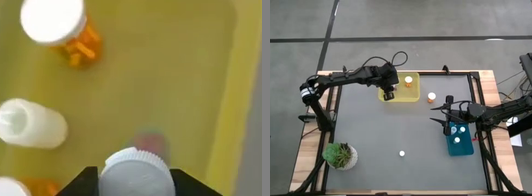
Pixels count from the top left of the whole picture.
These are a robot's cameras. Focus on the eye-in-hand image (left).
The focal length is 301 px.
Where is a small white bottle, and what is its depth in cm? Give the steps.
Position in the image: (29, 125)
Endpoints: (24, 148), (37, 103)
Span in the image = sqrt((37 - 24)^2 + (148 - 103)^2) = 47 px
Actual span: about 3.6 cm
Distance = focal length * actual span / span in the image = 301 * 3.6 / 47 = 23.1 cm
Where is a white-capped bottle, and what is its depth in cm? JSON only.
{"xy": [136, 191], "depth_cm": 9.6}
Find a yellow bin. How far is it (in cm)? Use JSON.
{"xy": [216, 70], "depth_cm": 24.6}
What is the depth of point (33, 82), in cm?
28.3
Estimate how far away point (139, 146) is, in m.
0.256
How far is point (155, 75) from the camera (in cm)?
25.8
